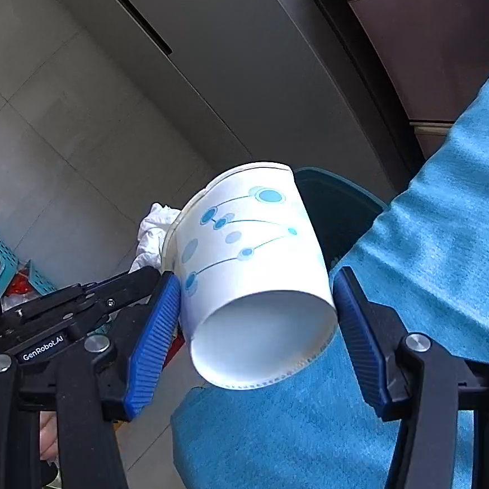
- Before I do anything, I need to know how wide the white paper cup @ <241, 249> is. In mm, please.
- Roughly 49 mm
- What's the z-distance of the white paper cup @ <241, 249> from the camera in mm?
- Roughly 110 mm
